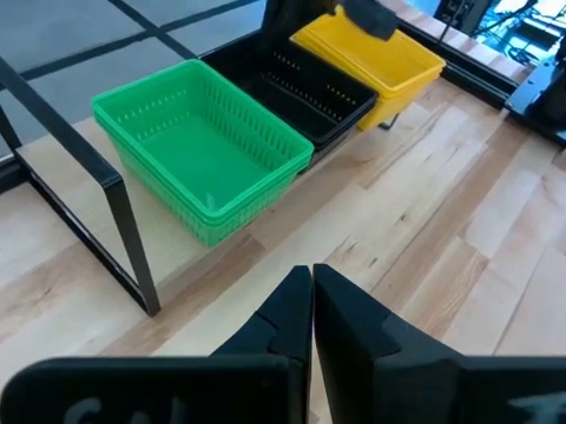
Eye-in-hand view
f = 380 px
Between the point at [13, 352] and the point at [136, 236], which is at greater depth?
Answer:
the point at [13, 352]
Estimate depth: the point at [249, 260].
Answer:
~37.6 cm
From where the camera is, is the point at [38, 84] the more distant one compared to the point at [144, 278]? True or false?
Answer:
true
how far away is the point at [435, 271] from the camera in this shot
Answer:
~40.9 cm
